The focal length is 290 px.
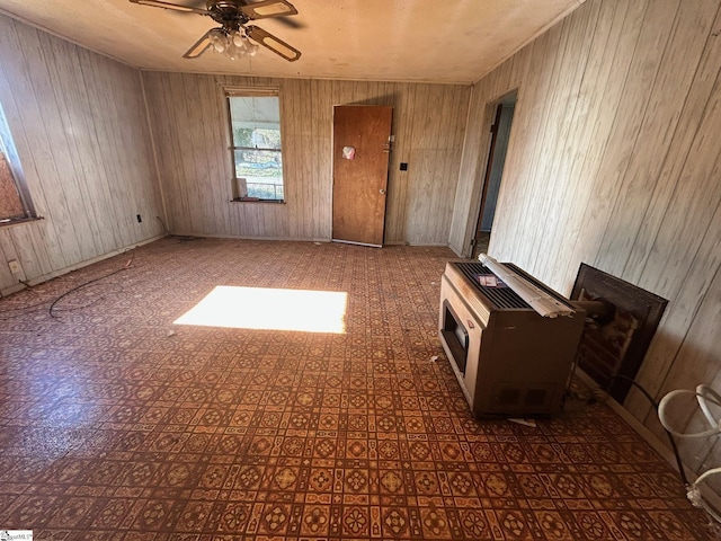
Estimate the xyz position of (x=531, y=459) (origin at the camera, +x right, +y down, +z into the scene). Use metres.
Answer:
(0.80, 0.88, 1.37)

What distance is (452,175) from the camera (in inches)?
184

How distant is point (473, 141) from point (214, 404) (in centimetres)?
430

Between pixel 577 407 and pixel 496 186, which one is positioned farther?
pixel 496 186

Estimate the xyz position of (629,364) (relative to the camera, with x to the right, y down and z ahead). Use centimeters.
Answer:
(147, 51, 160)

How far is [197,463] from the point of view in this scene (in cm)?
130

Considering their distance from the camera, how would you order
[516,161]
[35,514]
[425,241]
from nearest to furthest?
[35,514] → [516,161] → [425,241]

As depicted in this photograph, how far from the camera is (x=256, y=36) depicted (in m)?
2.27

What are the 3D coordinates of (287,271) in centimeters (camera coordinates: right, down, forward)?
(-90, 1, 363)

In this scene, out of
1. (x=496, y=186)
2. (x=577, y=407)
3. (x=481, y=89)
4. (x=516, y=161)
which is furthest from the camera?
(x=496, y=186)

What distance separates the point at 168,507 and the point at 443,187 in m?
4.73

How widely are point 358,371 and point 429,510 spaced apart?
0.87 m

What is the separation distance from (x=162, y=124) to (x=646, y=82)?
5.53 m

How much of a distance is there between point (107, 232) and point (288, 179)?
251 cm

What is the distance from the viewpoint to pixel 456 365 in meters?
1.81

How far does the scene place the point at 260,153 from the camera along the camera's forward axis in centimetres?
556

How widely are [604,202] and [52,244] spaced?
4.96 metres

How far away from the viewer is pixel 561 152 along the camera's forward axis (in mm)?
2250

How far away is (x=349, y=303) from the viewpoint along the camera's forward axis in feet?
9.30

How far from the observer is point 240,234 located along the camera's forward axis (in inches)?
198

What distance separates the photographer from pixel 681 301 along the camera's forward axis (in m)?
1.35

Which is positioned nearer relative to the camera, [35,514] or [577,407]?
[35,514]

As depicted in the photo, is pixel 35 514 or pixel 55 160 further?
pixel 55 160
